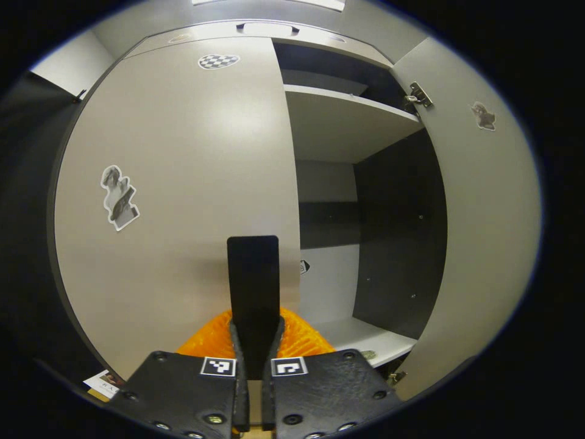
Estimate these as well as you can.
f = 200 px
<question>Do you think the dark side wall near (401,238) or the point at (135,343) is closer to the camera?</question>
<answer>the point at (135,343)</answer>
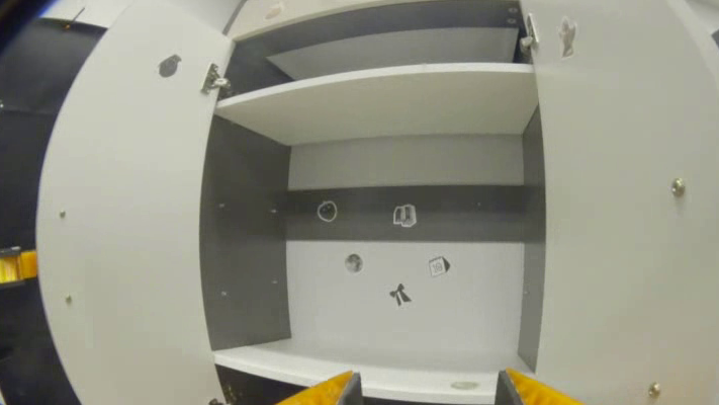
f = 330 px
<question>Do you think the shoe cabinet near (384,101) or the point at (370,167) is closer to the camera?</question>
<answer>the shoe cabinet near (384,101)</answer>
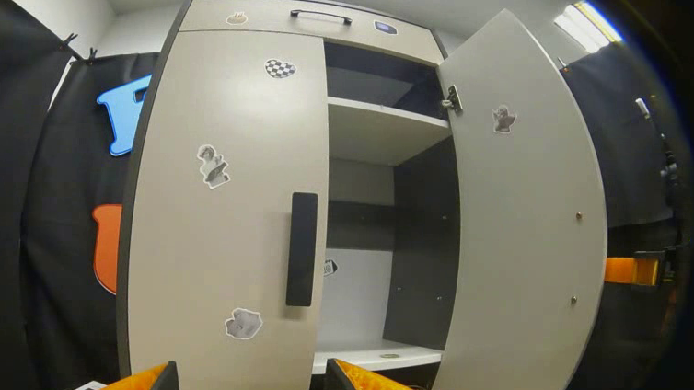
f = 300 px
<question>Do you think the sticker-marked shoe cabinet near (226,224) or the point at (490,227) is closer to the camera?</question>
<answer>the sticker-marked shoe cabinet near (226,224)</answer>
